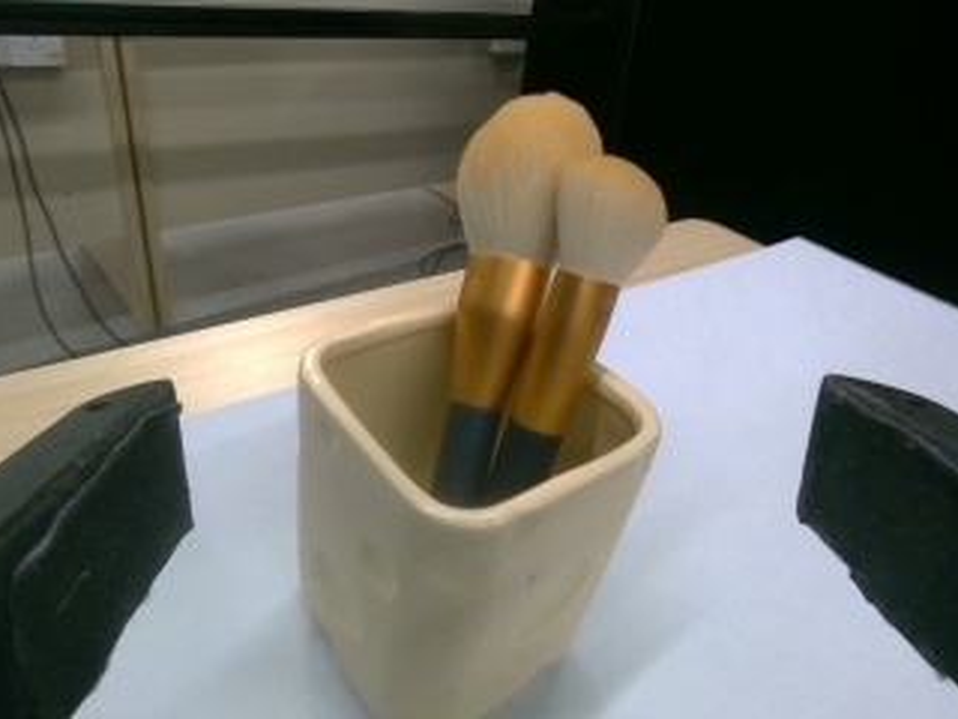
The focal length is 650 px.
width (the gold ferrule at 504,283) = 2.3 cm
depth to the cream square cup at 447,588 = 15.2 cm
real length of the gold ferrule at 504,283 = 4.5 cm
